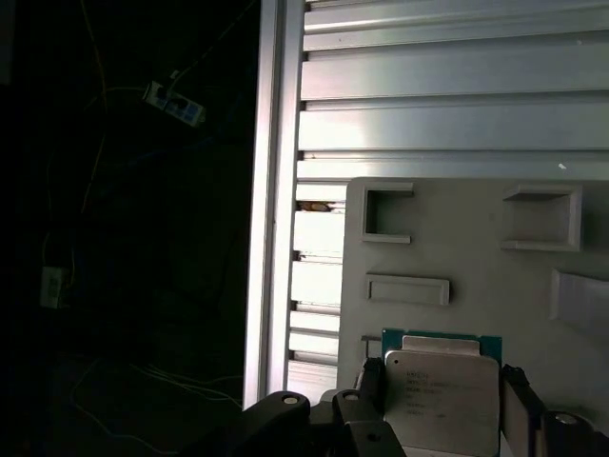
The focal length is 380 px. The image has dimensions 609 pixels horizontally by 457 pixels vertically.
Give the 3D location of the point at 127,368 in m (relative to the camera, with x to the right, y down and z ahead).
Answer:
(-0.591, 0.450, 1.265)

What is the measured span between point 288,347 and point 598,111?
0.27 metres

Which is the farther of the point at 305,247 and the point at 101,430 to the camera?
the point at 101,430

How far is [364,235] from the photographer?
0.797 feet

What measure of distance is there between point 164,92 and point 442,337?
1295mm

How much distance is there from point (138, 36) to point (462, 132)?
133.7 cm

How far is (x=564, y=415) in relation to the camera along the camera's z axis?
0.12 meters

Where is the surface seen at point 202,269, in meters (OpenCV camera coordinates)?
(-0.318, 0.108, 1.192)

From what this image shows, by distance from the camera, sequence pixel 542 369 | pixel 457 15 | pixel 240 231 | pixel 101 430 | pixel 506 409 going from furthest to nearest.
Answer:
1. pixel 101 430
2. pixel 240 231
3. pixel 457 15
4. pixel 542 369
5. pixel 506 409

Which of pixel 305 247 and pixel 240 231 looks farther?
pixel 240 231

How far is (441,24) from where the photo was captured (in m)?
0.27

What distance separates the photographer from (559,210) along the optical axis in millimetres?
230

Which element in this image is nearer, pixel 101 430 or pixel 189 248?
pixel 189 248

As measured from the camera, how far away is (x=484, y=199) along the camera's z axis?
0.851ft

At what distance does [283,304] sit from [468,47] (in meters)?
0.23

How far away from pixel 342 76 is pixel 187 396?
1190 mm

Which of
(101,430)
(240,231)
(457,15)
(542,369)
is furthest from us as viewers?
(101,430)

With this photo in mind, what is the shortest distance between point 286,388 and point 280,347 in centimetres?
3.5

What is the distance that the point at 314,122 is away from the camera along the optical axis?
0.976ft

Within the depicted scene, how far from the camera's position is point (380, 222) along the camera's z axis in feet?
0.92

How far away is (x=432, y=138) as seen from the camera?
10.77 inches

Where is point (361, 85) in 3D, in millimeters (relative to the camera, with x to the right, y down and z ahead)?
(45, -115, 287)

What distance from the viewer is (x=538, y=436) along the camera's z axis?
119mm
